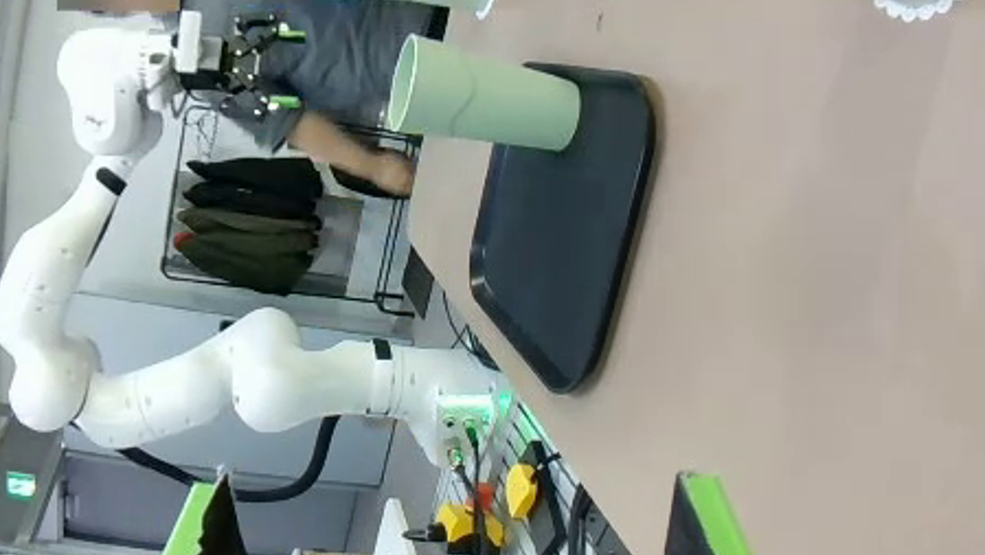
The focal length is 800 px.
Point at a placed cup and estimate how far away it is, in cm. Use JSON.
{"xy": [446, 91], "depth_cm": 64.8}
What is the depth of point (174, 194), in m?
4.363
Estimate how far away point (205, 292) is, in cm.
451.5
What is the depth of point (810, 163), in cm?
39.8
